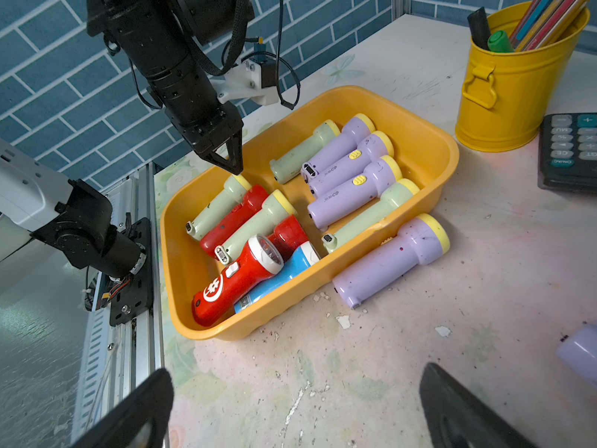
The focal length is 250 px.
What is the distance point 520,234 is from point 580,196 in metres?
0.073

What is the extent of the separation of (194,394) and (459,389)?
0.300 m

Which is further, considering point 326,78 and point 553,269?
point 326,78

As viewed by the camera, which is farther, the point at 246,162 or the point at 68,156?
the point at 68,156

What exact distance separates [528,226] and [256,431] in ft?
1.136

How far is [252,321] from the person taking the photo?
26.3 centimetres

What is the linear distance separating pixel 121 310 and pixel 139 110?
1.365ft

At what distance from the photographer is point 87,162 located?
0.581m

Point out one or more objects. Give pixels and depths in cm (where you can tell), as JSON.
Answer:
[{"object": "flower-printed table", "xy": [509, 271], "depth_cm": 25.9}, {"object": "lilac flashlight", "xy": [388, 260], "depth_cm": 26.3}, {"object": "shallow orange-yellow plastic tray", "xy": [445, 155], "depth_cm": 27.8}, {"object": "blue flashlight", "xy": [277, 279]}]

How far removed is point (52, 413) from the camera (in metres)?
0.327

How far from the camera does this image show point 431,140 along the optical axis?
0.297 metres

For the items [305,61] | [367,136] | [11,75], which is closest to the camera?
[367,136]

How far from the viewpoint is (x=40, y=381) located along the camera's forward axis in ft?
1.194

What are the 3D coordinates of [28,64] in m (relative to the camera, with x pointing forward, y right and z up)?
(0.449, -0.494, 0.272)

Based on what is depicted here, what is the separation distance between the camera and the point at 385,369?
0.244m

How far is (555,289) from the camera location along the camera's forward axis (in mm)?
240

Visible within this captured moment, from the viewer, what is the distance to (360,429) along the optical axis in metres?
0.223

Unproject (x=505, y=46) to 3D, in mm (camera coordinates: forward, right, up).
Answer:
(258, 200, 161)
